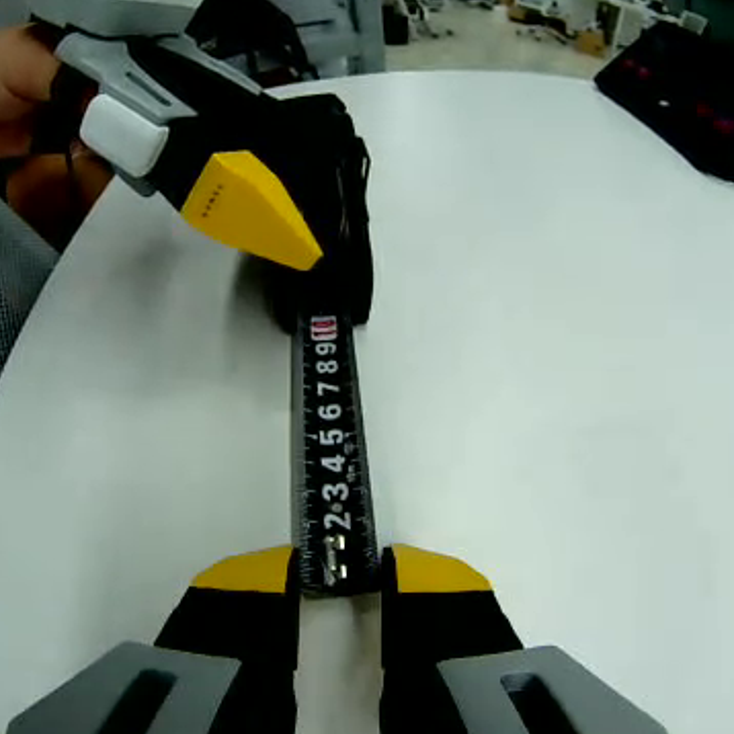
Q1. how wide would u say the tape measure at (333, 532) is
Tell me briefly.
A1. Side to side, the width of the tape measure at (333, 532) is about 2.2 cm.

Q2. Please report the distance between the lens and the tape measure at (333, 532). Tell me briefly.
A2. In this image, the depth of the tape measure at (333, 532) is roughly 11.2 cm.

